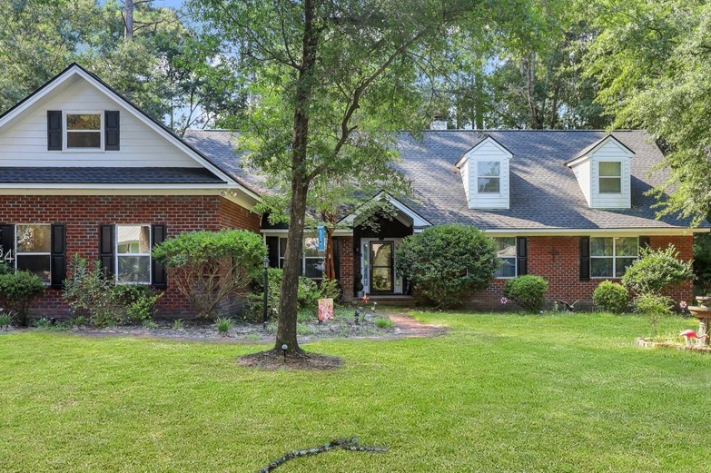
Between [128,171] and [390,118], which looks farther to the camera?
[128,171]

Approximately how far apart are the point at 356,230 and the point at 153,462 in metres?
13.9

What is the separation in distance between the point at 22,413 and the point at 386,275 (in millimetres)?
14116

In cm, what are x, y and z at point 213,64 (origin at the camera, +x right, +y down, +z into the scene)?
(-194, -236, 796)

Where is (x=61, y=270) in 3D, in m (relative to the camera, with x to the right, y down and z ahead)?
(-6.56, 0.77, 12.89)

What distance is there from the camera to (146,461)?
4.01m

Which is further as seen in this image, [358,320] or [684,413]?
[358,320]

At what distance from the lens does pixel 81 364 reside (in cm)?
743

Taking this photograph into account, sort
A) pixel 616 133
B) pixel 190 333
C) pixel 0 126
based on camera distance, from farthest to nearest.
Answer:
pixel 616 133 > pixel 0 126 > pixel 190 333

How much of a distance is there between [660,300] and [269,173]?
37.7 feet

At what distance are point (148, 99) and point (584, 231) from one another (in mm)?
17956

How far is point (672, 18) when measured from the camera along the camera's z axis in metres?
15.0

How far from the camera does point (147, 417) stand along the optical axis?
5096 mm

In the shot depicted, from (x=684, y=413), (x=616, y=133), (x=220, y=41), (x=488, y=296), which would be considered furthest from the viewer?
(x=616, y=133)

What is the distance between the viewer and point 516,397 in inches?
225

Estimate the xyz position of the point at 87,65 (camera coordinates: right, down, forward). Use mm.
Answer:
(-10604, -6755, 23208)

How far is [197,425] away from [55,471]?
3.95 ft

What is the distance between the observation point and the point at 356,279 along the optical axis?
57.8 ft

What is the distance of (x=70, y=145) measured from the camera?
44.2ft

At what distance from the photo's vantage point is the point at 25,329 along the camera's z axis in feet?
37.1

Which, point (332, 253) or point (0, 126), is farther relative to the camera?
point (332, 253)

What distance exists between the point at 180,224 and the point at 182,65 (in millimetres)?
5812

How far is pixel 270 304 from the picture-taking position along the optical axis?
481 inches
